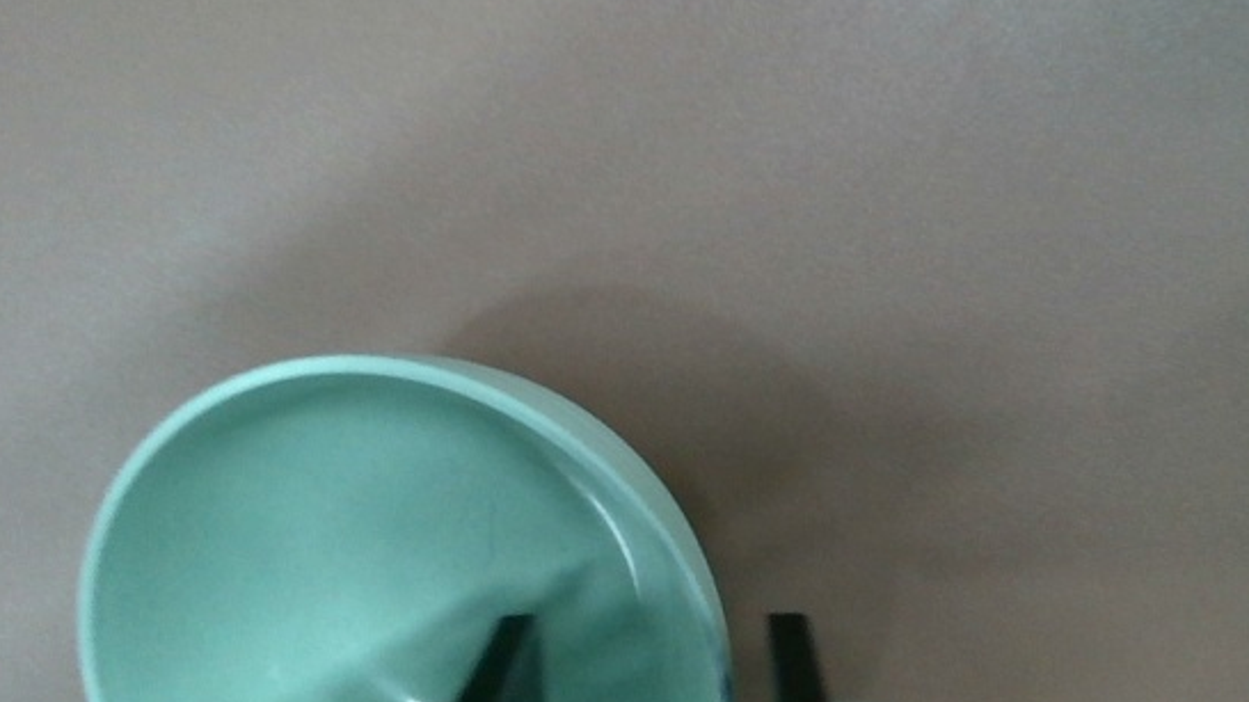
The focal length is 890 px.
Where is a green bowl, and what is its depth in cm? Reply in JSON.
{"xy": [319, 540], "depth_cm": 18.3}
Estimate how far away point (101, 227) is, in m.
0.21
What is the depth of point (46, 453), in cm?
22.7
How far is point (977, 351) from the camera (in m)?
0.19
